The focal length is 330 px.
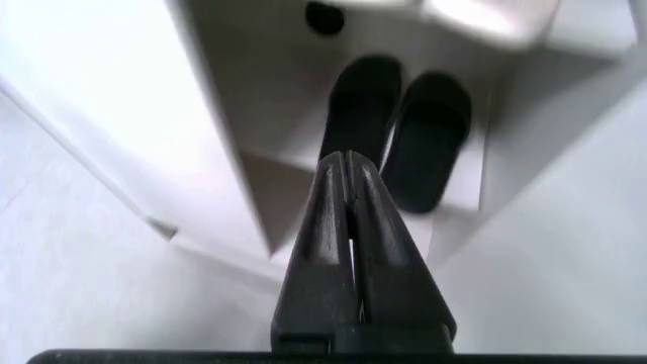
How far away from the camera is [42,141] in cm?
102.2

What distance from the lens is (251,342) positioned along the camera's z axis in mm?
667

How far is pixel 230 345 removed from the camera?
66.2 cm
